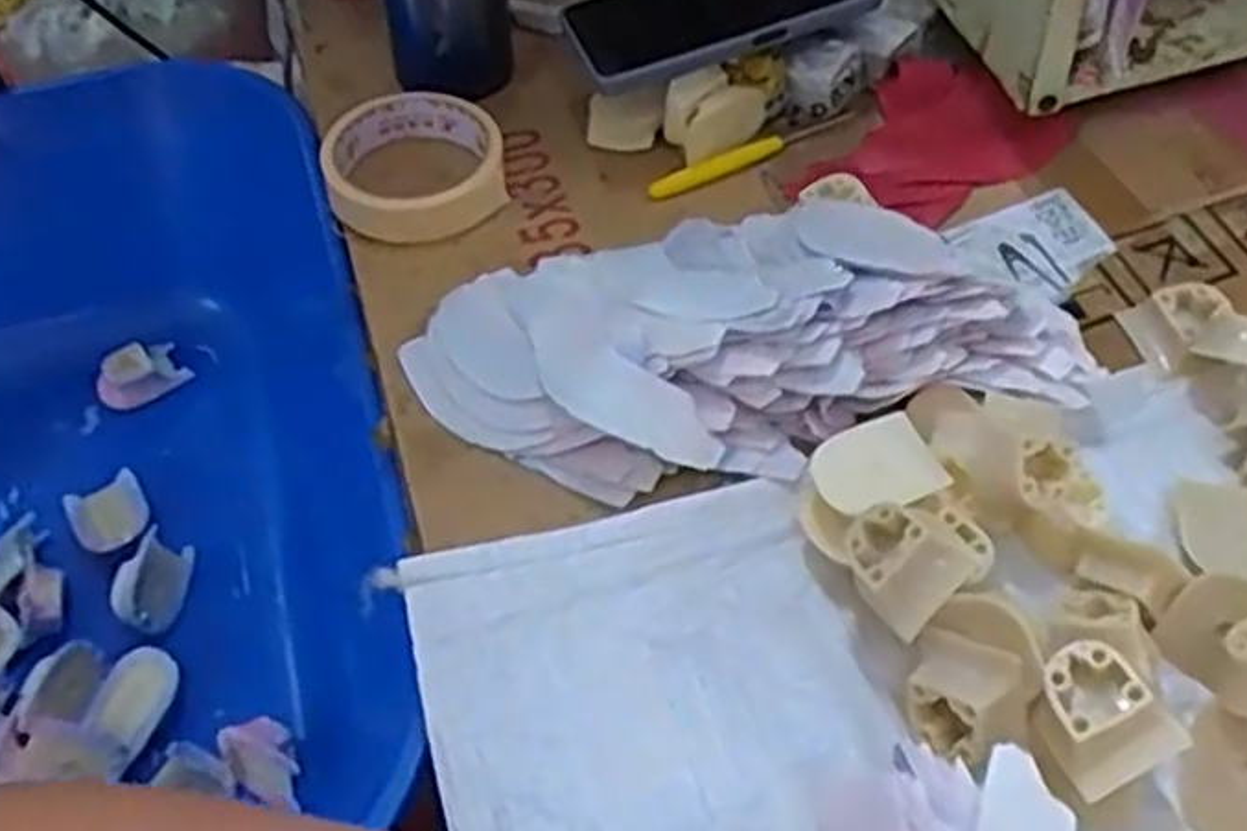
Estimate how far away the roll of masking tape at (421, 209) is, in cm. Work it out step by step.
Opposite edges: (320, 168), (505, 168)
True span ~ 9.8 cm
Apparent span = 505 - 320 = 185 px
Focal length ~ 1190 px
Depth = focal length * true span / apparent span = 1190 * 9.8 / 185 = 63.0 cm
